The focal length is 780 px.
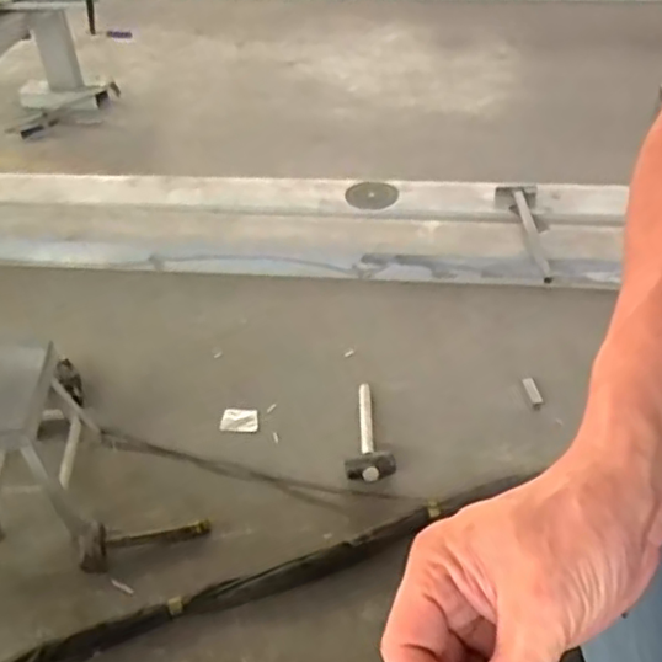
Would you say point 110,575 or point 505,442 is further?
point 505,442

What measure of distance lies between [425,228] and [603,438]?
1220mm

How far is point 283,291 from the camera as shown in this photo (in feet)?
6.491

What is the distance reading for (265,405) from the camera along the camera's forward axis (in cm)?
186.9

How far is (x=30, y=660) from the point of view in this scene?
53.58 inches

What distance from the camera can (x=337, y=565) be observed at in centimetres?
150.2

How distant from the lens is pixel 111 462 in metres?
1.706

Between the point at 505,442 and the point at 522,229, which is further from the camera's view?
the point at 505,442

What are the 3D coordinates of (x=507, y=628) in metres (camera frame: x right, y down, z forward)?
(0.065, 0.109, 0.277)

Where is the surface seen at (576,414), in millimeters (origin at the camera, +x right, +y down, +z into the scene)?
(559, 189, 1752)

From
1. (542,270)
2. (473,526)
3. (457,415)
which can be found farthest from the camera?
(457,415)

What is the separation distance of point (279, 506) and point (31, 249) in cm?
72.6

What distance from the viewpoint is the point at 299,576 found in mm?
1493

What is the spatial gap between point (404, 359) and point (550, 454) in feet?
1.380

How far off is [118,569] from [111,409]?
43.3 centimetres

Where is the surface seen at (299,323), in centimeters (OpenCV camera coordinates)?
(-7.8, -1.9, 195.2)

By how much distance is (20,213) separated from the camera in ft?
5.539

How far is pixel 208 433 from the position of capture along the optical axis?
5.959 ft

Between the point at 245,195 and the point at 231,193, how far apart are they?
29 mm

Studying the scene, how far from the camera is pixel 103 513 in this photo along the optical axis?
157.7 cm

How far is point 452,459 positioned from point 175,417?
25.63 inches

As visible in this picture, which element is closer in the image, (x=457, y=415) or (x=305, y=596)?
(x=305, y=596)

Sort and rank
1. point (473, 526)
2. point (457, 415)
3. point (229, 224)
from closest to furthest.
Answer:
point (473, 526) → point (229, 224) → point (457, 415)
